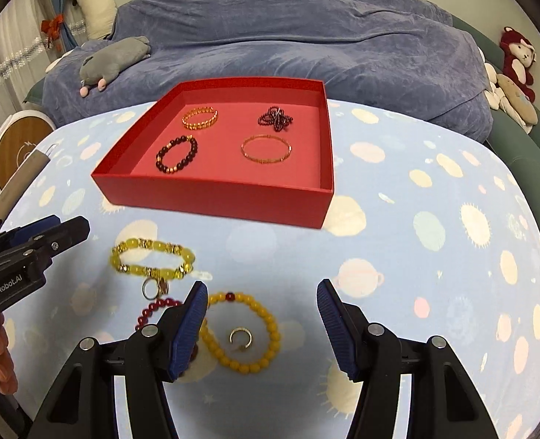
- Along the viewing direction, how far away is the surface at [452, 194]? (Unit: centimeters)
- 22.9 centimeters
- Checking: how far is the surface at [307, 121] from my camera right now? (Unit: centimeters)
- 30.5 centimeters
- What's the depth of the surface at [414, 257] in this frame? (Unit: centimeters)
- 18.2 centimeters
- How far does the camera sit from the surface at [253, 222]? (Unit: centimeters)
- 20.6 centimeters
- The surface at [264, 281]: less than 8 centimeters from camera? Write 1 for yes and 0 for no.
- 0
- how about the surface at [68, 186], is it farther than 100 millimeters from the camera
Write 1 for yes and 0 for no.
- 1
